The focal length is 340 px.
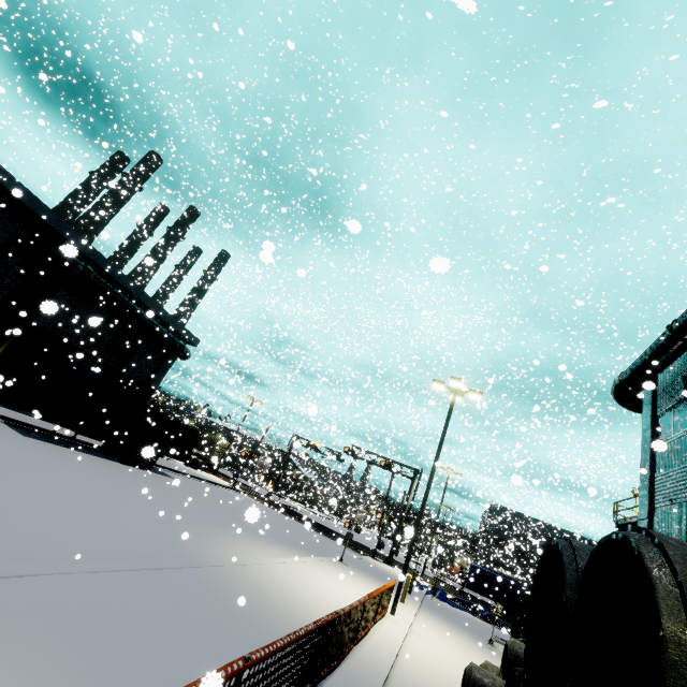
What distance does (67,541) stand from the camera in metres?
7.57

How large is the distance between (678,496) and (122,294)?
3394 cm

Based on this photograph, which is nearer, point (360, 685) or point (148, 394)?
point (360, 685)

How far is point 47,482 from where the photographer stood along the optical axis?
11.0 m

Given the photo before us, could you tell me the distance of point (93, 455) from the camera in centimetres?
1945

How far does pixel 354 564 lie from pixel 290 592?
44.9ft

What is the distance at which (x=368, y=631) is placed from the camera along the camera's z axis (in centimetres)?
979

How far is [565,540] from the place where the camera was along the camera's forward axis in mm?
4766

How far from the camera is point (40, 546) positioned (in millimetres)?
6820

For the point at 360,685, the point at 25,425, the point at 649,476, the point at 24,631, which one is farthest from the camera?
the point at 25,425

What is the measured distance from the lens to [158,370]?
97.7 feet

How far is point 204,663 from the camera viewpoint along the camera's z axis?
16.5 feet

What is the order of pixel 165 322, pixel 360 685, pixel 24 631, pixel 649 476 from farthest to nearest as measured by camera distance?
pixel 165 322, pixel 649 476, pixel 360 685, pixel 24 631

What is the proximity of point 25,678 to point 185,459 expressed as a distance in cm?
2431

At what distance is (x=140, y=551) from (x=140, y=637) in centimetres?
472

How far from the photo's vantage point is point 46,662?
3793 mm

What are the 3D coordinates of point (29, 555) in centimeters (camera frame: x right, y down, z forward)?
(-580, 391, 634)

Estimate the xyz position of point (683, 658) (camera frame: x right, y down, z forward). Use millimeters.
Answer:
(2044, 1895, 2066)

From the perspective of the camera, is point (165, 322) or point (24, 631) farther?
point (165, 322)

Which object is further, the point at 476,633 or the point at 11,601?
the point at 476,633

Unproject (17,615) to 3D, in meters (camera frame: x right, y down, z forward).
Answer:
(-4.07, 3.40, 4.29)

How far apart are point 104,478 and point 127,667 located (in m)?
13.6

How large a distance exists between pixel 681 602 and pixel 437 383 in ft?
49.6
